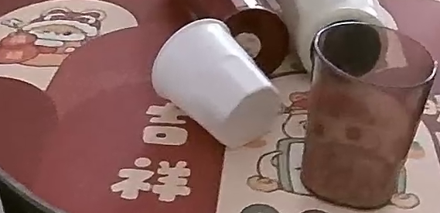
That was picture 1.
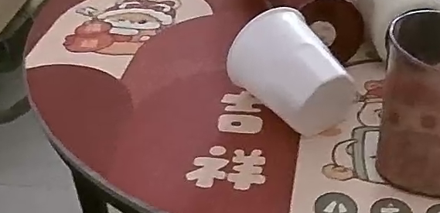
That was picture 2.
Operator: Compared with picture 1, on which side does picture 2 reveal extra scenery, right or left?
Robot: left
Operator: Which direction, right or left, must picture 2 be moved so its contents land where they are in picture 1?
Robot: left
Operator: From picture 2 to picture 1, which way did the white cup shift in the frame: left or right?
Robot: left
